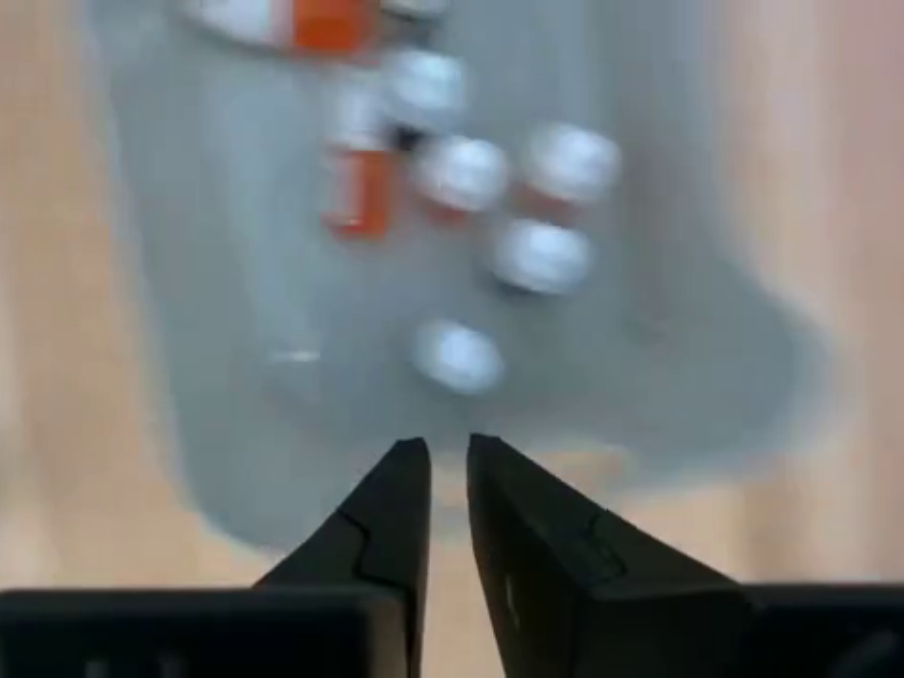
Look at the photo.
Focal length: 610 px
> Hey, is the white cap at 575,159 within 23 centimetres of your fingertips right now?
Yep.
